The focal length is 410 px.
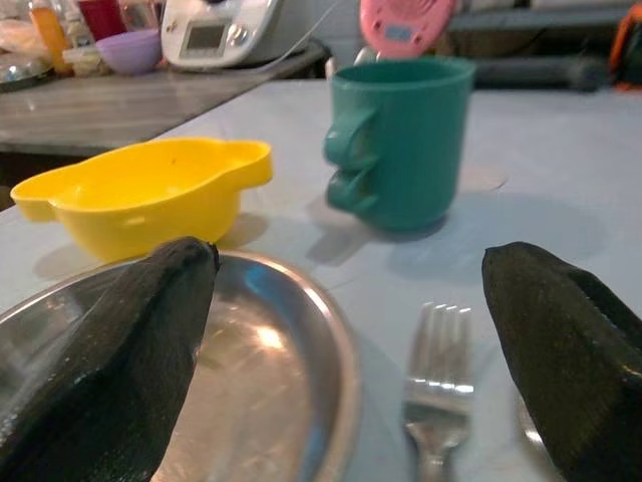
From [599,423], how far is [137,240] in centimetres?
20.2

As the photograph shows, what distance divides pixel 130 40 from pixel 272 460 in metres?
0.98

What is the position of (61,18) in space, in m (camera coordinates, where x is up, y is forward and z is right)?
(0.569, 1.055, -0.675)

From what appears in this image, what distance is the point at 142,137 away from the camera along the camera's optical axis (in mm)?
494

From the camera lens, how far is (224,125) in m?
0.50

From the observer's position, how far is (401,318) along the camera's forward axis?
18.8 cm

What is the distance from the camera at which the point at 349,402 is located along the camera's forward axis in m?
0.12

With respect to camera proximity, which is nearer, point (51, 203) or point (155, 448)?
point (155, 448)

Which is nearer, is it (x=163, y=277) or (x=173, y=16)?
(x=163, y=277)

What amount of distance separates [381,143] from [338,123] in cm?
2.4

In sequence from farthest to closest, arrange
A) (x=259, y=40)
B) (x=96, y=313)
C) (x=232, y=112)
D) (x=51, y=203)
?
(x=259, y=40) → (x=232, y=112) → (x=51, y=203) → (x=96, y=313)

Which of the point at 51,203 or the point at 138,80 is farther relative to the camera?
the point at 138,80

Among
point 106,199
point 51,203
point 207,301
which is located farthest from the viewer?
point 106,199

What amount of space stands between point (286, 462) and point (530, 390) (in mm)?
86

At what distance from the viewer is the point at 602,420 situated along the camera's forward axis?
0.06 m

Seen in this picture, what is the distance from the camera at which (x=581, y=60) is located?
1.549ft

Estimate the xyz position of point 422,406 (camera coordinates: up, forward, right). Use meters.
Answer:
(-0.061, 0.146, 0.037)

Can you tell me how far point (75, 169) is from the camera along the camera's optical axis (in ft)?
0.86

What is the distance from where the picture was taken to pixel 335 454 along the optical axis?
0.11 metres

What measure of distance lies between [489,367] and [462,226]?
4.59 inches

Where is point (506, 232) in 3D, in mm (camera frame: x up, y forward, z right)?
(3, 247, 113)

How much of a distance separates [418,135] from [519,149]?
0.654 feet

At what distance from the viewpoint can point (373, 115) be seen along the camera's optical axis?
7.66 inches
